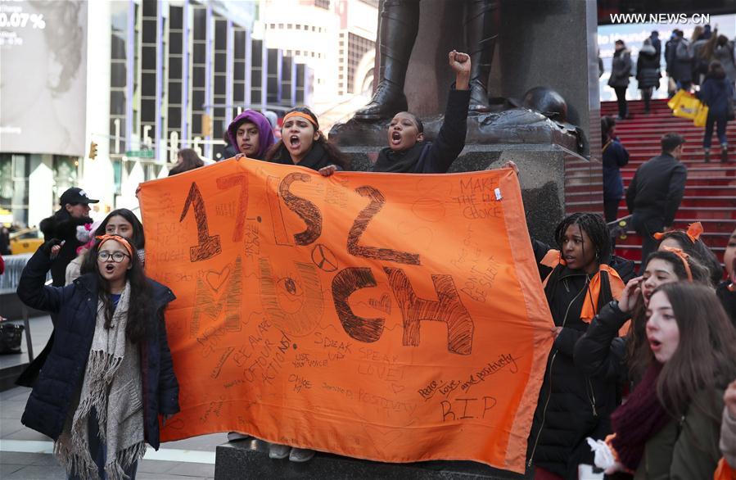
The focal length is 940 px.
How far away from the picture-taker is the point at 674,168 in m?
10.7

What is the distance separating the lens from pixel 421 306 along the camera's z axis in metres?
4.95

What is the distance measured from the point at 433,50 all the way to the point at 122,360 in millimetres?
4223

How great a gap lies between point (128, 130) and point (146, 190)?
63.6 metres

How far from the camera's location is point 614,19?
2931 centimetres

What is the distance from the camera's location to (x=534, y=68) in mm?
8023

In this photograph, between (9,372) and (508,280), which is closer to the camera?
(508,280)

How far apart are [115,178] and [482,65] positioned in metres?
59.0

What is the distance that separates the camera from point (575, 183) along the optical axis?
6781 mm

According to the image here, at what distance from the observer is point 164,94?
243 feet

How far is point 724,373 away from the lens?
2793 millimetres

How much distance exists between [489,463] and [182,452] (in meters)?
3.24

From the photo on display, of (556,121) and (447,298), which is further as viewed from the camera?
(556,121)

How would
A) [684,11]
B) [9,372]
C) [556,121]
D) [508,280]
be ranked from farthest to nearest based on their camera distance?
[684,11] > [9,372] > [556,121] > [508,280]

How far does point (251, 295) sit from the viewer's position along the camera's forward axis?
5332 millimetres

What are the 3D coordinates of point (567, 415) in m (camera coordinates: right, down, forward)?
(0.93, 0.81, 4.38)

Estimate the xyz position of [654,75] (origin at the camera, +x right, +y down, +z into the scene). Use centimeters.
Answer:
(649, -372, 2138)

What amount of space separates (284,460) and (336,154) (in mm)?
1805

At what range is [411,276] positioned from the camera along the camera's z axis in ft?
16.3

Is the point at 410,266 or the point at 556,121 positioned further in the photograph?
the point at 556,121

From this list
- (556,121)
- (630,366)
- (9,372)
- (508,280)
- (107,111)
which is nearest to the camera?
(630,366)

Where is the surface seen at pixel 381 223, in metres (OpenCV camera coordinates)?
(0.08, -0.09, 5.12)

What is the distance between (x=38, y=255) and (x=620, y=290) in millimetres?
3129
